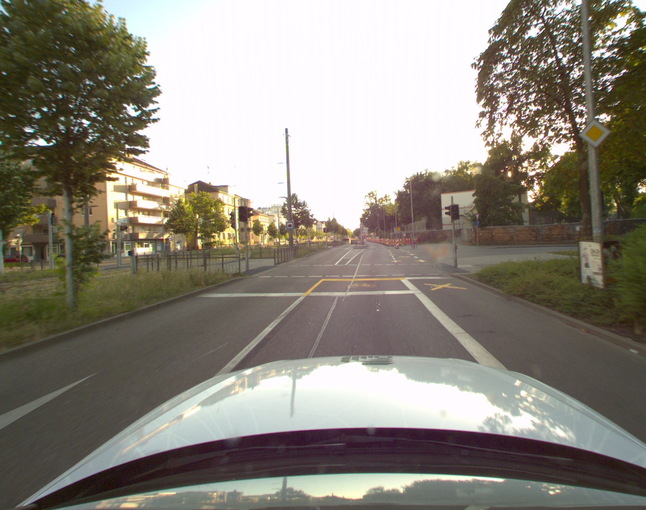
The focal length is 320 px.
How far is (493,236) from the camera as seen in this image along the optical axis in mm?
34671

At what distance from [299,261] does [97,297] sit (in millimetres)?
13785

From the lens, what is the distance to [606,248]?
17.4ft

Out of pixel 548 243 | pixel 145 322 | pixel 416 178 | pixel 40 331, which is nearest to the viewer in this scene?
pixel 40 331

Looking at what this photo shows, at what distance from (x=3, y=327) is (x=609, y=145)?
43.3ft

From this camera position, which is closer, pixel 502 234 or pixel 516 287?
pixel 516 287

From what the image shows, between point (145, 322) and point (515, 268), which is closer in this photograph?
point (145, 322)

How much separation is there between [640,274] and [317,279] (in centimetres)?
940

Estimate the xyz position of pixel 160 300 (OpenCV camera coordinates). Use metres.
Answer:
(-3.79, 1.05, 8.18)

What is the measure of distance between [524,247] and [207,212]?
66989 mm

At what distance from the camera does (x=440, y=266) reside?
15.3m

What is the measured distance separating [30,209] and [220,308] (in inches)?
749

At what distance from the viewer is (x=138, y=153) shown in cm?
749

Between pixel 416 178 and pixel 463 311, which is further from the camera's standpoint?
pixel 416 178

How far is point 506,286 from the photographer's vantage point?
771 cm

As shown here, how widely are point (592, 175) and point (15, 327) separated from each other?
44.5 ft

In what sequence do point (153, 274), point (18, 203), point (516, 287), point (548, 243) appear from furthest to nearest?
point (548, 243)
point (18, 203)
point (153, 274)
point (516, 287)

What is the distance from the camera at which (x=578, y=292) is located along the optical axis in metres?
5.26

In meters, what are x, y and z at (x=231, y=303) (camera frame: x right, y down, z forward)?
(-2.14, 1.13, 8.06)

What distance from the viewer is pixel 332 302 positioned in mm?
7651

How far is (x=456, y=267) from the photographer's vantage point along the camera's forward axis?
1435cm

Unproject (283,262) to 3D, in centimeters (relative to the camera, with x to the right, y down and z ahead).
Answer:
(-234, 47, 2026)

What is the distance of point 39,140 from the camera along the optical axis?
6575mm
